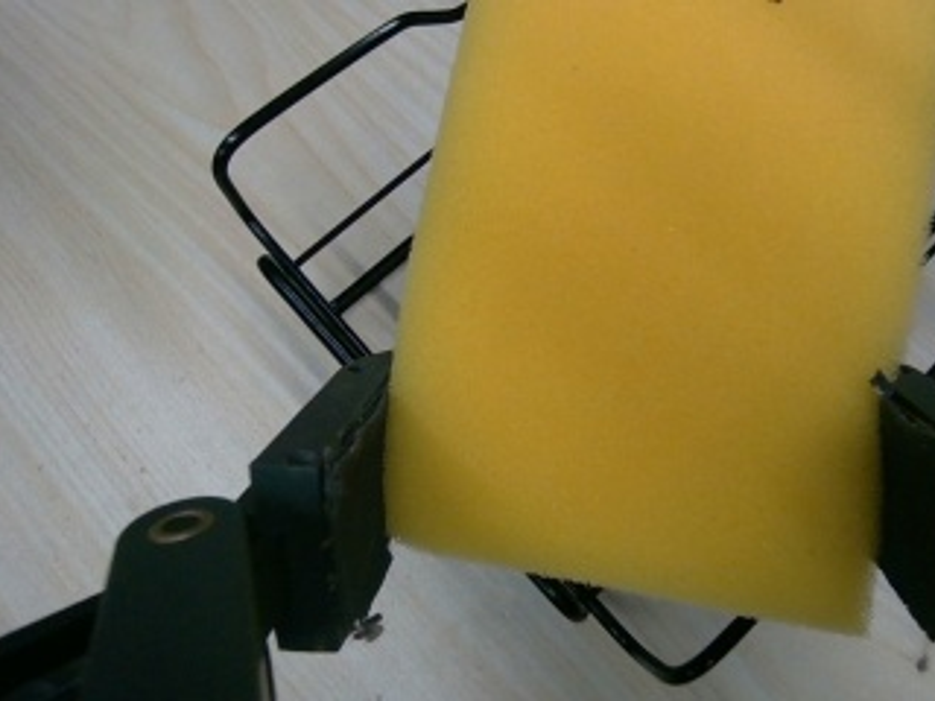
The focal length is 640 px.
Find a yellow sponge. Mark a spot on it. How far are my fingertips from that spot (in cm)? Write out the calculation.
Where the fingertips would meet: pixel (613, 387), depth ≈ 11.2 cm
Yellow sponge: pixel (673, 229), depth ≈ 8.7 cm
Ahead = object depth − fingertip depth = 8.7 − 11.2 = -2.5 cm
Right of the fingertips ≈ 0.6 cm
Down from the fingertips ≈ -2.3 cm
Total distance = √(ahead² + right² + down²) = √((-2.5)² + 0.6² + (-2.3)²) = 3.4 cm
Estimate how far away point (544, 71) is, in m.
0.088
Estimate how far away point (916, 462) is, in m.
0.078
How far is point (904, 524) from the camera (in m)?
0.081
